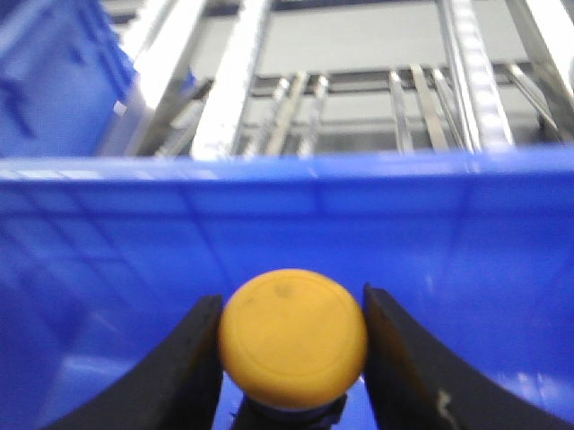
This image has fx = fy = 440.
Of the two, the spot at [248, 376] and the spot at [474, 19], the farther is the spot at [474, 19].
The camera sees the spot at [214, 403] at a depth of 0.08 metres.
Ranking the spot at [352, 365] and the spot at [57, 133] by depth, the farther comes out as the spot at [57, 133].
